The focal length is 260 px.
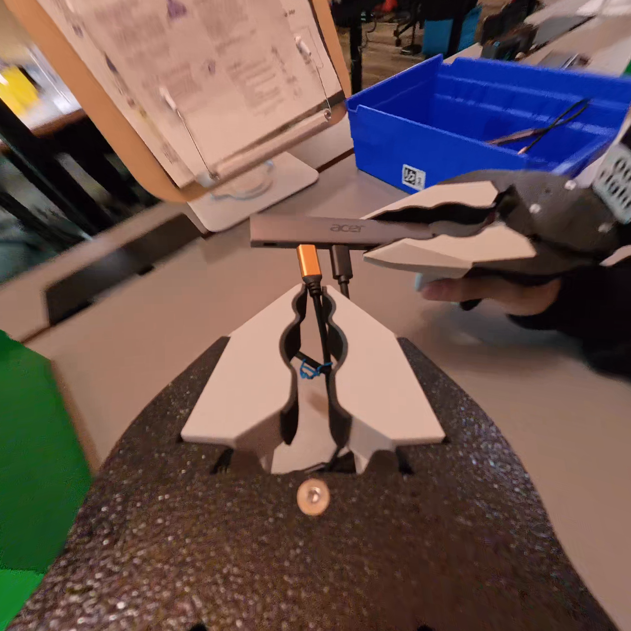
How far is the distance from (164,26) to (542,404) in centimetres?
52.6

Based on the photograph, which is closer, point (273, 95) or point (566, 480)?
point (566, 480)

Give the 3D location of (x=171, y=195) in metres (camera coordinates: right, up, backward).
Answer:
(-0.177, 0.147, -0.326)

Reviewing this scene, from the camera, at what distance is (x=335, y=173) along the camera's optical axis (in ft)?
1.583

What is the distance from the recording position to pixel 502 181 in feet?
0.624

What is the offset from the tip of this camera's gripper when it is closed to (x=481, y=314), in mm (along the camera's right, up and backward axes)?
(179, -14, -133)

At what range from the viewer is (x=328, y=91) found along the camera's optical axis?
1.254 ft

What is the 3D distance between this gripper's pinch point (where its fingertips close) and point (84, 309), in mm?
420

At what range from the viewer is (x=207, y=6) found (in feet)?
0.968

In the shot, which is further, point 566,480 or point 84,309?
point 84,309

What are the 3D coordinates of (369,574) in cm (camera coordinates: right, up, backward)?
(0.8, -4.0, -4.1)

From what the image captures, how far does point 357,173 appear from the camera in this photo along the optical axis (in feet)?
1.546

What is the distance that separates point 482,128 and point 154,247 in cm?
58.6

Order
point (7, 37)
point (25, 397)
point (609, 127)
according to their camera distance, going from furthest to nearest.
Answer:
point (7, 37)
point (609, 127)
point (25, 397)

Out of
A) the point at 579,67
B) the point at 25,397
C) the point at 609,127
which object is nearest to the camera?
the point at 25,397

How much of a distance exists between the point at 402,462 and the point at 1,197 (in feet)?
5.665

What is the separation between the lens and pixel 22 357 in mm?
294

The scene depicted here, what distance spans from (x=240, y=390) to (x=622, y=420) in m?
0.305

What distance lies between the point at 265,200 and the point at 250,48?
0.614 feet

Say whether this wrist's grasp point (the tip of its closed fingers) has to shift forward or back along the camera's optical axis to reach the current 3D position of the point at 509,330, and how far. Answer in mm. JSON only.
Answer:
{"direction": "forward", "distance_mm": 117}

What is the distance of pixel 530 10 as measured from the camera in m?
2.786

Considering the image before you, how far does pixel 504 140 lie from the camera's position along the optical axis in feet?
1.285

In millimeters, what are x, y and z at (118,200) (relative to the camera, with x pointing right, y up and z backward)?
(-1432, 837, -1924)

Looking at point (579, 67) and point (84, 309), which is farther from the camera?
point (579, 67)

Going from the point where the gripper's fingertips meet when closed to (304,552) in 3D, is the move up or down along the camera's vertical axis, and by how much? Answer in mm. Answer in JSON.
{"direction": "down", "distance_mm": 53}

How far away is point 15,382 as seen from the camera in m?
0.253
